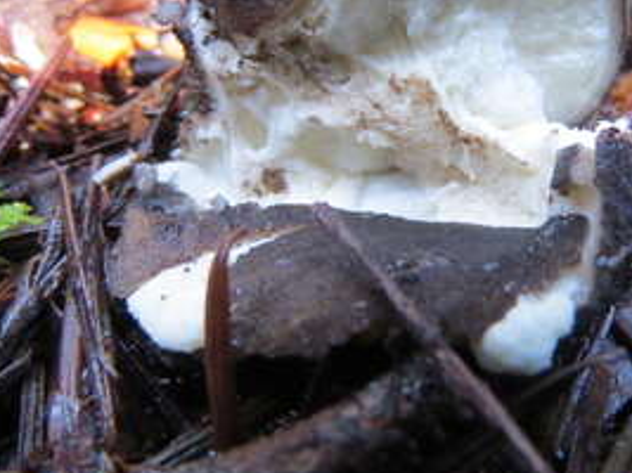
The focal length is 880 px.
What's the small stick at <91, 315>'s width, in cm? Return JSON. Answer: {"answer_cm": 0.2}
What's the range from the camera to the cut puffball mushroom at <403, 98>, in cm? Return JSON. Answer: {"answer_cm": 8.0}
Camera distance of the small stick at <91, 315>, in cm? Return JSON. Answer: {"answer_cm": 7.7}
What is the direct line distance between the dark brown mushroom skin at <410, 251> and the small stick at <91, 315>, in cm? Return JSON. Answer: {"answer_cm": 3.0}
